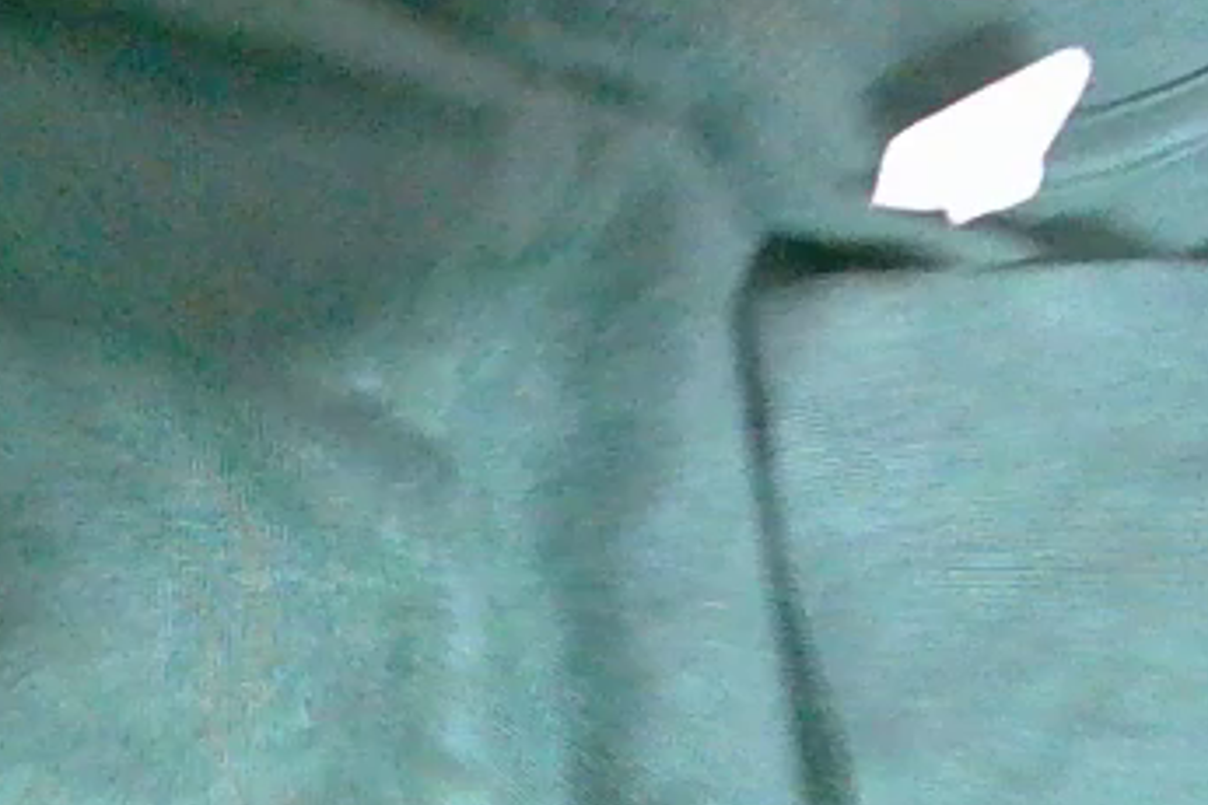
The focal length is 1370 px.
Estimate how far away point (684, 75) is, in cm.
16.7
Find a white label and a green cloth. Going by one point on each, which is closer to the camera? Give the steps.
White label: pixel (975, 159), depth ~ 19.0 cm
Green cloth: pixel (712, 701), depth ~ 16.8 cm
Compare the depths: 16.8 < 19.0
Closer: green cloth
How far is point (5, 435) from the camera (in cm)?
13.0
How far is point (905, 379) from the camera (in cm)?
18.3
